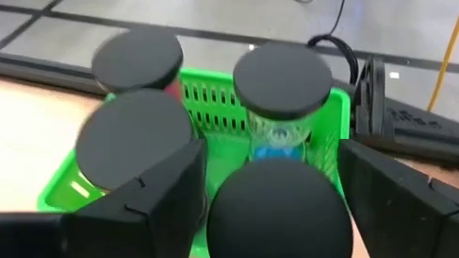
The gripper, to aim squarely at the black round lid near (283, 77), must move in the image up.
To line the gripper up with the black round lid near (283, 77), it needs to move 1cm to the right.
Along the tool axis, the black round lid near (283, 77) sits beyond the tool tip by 5cm.
Straight-line range from the fingertips to the dark round cap near (279, 224): 3cm.
